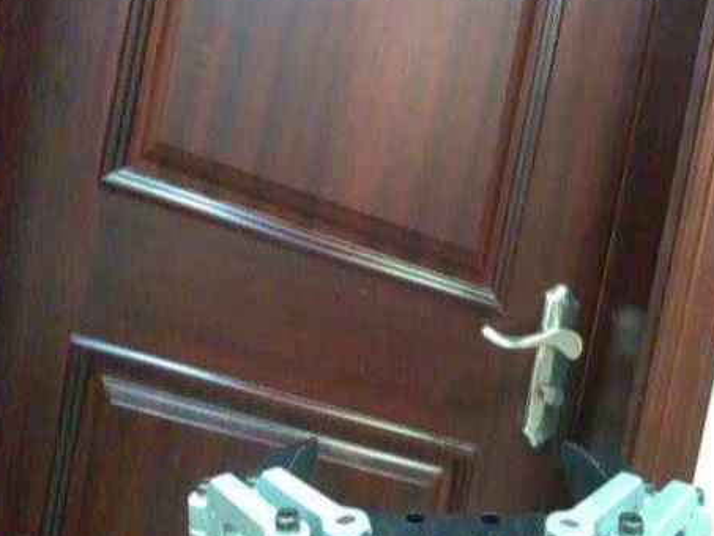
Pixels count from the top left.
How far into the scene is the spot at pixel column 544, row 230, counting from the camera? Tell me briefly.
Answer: Looking through the camera, the spot at pixel column 544, row 230 is about 58.6 centimeters away.
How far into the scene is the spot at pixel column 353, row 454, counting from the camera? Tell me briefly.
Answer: Looking through the camera, the spot at pixel column 353, row 454 is about 57.8 centimeters away.
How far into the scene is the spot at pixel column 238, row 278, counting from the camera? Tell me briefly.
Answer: Looking through the camera, the spot at pixel column 238, row 278 is about 56.6 centimeters away.
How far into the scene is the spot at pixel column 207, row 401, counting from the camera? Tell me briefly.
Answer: Looking through the camera, the spot at pixel column 207, row 401 is about 56.7 centimeters away.
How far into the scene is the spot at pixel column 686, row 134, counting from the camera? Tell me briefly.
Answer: Looking through the camera, the spot at pixel column 686, row 134 is about 49.6 centimeters away.
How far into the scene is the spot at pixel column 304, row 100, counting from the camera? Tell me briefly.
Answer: Looking through the camera, the spot at pixel column 304, row 100 is about 56.8 centimeters away.
